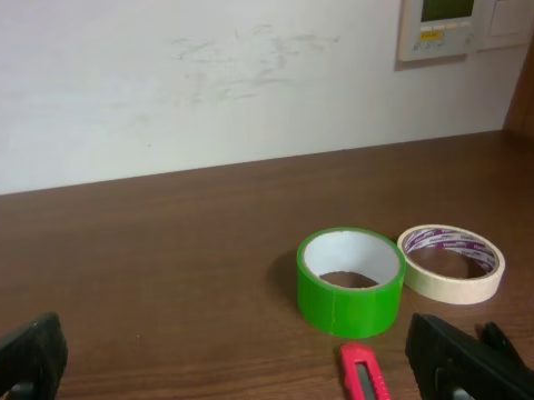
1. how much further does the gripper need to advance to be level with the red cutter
roughly 10.5 centimeters
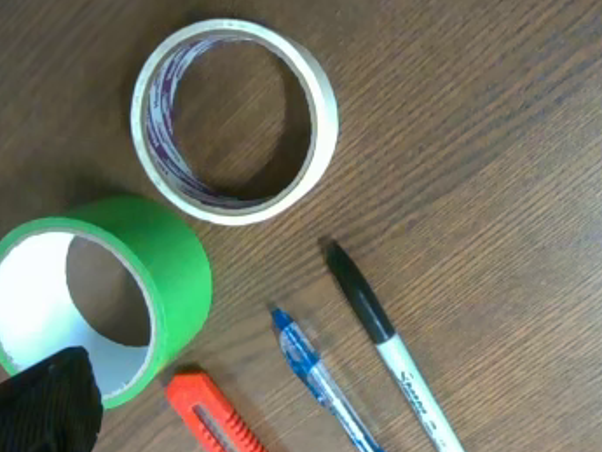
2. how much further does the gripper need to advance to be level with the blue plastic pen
roughly 14.4 centimeters
